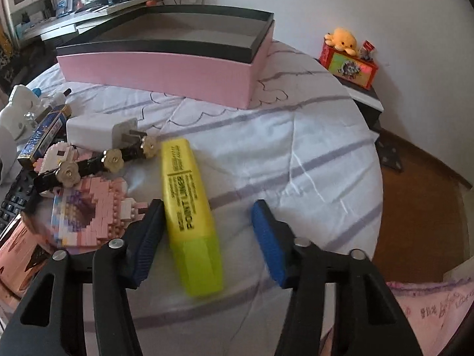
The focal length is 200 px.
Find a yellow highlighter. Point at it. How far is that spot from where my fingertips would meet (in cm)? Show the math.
Where the fingertips would meet: at (209, 209), depth ≈ 12.9 cm
Yellow highlighter: at (190, 208), depth ≈ 10.3 cm
Ahead = object depth - fingertip depth = 10.3 - 12.9 = -2.6 cm
Right of the fingertips ≈ -1.0 cm
Down from the fingertips ≈ -0.8 cm
Straight-line distance = √(ahead² + right² + down²) = √((-2.6)² + (-1.0)² + (-0.8)²) = 2.9 cm
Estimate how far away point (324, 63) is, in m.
0.901
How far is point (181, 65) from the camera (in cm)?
17.0
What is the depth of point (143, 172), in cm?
13.6
